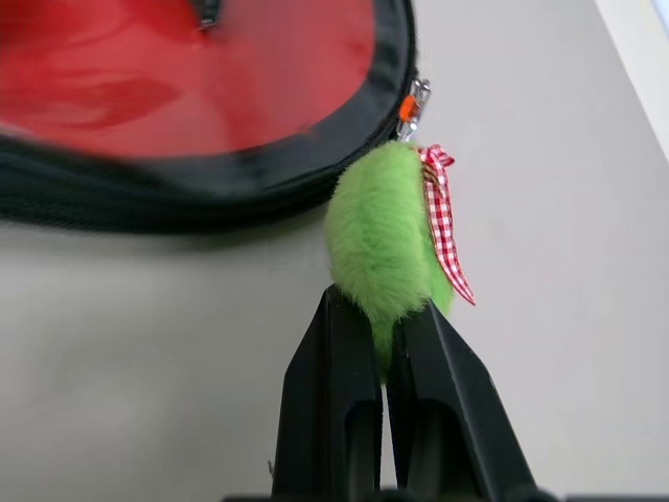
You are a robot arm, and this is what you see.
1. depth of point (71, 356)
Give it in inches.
Around 4.1 inches.
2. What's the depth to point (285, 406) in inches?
Approximately 2.5 inches.
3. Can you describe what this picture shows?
A black two-fingered gripper holds a fuzzy green item with a red and white checked ribbon, next to a red and black zippered case on a light grey surface.
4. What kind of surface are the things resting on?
They are on a plain, smooth, light grey surface.
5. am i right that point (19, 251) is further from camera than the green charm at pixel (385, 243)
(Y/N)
Y
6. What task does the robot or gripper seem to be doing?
Handling a fuzzy plush item
